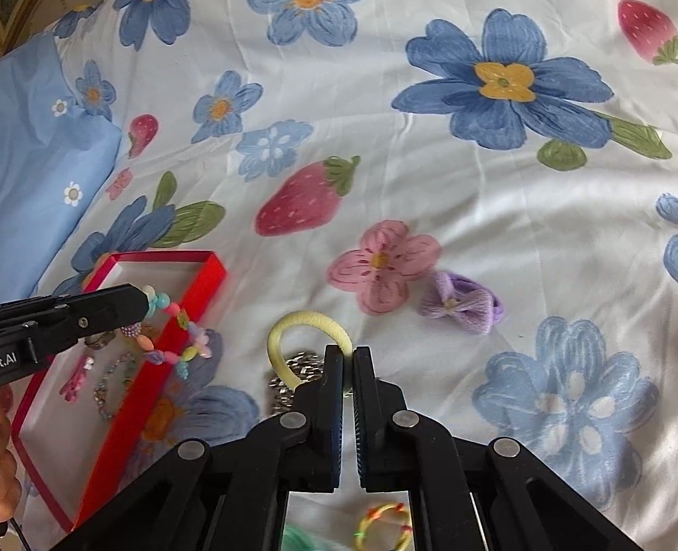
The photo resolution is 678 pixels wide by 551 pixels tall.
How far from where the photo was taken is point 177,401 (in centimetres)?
21.3

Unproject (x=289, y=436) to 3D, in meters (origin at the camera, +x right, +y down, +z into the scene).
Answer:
(-0.012, 0.038, 0.071)

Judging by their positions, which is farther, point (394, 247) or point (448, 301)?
point (394, 247)

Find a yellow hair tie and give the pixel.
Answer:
(307, 320)

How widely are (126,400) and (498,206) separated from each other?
1.017ft

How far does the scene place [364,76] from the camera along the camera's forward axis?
0.40m

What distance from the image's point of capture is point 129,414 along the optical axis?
0.19 m

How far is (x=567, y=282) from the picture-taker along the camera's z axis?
16.8 centimetres

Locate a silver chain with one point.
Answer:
(301, 366)

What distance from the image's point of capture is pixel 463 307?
0.557ft

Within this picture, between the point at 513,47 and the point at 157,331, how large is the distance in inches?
21.17

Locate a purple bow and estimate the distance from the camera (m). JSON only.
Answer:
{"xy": [459, 304], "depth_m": 0.172}

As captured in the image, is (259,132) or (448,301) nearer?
(448,301)

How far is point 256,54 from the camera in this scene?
409mm

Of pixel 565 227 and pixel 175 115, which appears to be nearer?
pixel 565 227

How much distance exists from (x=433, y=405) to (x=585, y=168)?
0.768 ft

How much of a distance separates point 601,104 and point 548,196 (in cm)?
20.9

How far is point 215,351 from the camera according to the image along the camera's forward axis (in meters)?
0.23

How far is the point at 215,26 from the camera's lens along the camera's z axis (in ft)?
1.24

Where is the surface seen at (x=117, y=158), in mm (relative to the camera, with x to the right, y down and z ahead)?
(-510, -265, 595)
